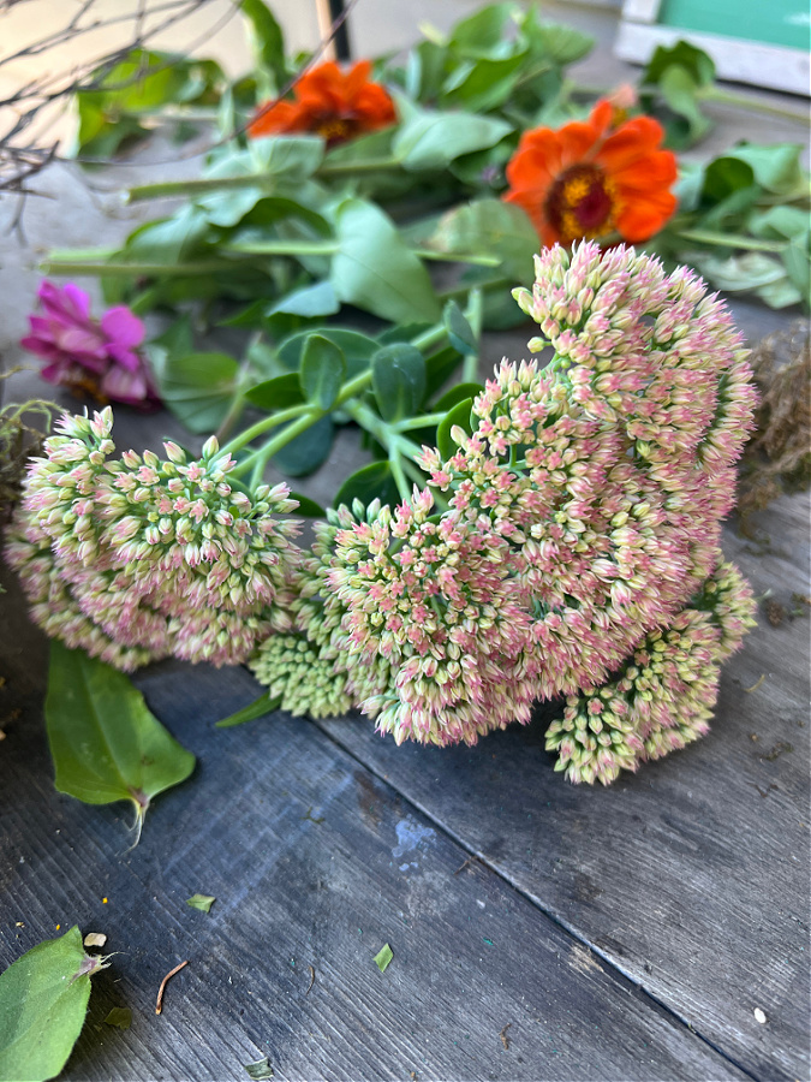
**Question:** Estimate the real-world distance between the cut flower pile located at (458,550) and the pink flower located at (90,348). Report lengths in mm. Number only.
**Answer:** 158

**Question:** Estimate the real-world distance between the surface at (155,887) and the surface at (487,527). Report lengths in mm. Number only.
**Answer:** 119

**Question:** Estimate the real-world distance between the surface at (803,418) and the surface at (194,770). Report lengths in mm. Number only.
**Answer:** 200

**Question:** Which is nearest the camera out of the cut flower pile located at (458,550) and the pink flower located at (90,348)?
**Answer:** cut flower pile

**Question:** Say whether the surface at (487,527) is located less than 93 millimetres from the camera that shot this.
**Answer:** no

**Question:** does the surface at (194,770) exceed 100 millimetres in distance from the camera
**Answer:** yes

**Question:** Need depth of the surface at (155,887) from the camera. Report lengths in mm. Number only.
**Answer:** 212

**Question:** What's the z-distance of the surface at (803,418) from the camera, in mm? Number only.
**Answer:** 259

